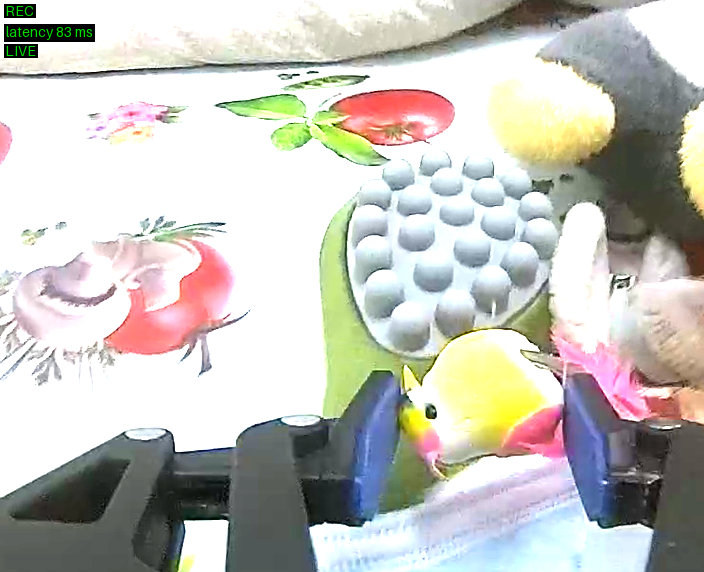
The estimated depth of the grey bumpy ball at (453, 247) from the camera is 9.9 inches.
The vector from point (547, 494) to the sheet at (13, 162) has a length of 12.4 inches.
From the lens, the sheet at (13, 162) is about 13.9 inches away.
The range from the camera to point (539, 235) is 9.9 inches.
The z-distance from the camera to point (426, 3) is 16.4 inches.
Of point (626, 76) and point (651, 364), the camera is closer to point (651, 364).
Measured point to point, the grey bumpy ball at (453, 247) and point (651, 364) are 3.2 inches apart.
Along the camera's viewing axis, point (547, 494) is 8.2 inches out.
